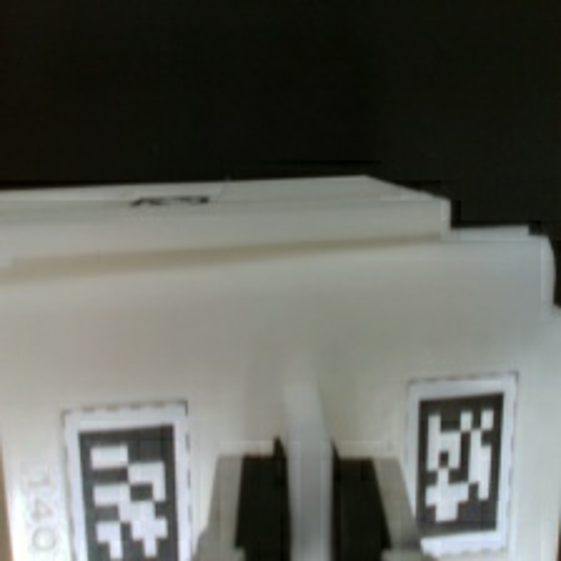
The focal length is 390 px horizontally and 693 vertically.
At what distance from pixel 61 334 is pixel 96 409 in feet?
0.035

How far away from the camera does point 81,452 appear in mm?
81

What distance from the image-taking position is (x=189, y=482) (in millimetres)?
84

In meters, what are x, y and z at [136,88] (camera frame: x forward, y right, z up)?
(0.130, -0.049, 0.035)

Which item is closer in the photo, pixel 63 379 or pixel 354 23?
pixel 63 379

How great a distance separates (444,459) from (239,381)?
4.6 centimetres

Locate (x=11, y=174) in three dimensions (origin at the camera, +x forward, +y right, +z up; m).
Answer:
(0.126, -0.087, 0.018)

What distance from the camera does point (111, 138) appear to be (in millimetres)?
131

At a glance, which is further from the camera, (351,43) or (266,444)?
(351,43)

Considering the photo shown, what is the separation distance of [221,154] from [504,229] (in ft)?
0.370

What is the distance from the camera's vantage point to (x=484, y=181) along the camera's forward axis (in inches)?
6.13

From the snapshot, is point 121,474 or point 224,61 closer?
point 121,474

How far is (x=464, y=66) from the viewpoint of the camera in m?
0.150

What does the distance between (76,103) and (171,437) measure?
3.15 inches

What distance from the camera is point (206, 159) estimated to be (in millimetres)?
137

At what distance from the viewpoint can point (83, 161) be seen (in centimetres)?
13.0

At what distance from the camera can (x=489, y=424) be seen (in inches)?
3.45

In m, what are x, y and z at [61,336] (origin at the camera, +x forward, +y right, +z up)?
(0.079, -0.044, -0.007)

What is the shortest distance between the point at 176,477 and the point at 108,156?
7.5 centimetres

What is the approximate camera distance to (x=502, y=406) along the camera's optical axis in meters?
0.087

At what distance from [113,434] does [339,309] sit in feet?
0.160
